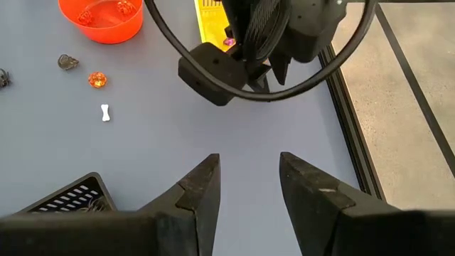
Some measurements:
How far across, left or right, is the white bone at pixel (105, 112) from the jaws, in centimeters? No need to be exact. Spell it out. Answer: Left: eighteen centimetres
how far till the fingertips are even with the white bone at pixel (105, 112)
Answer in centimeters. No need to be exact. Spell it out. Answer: Twenty-two centimetres
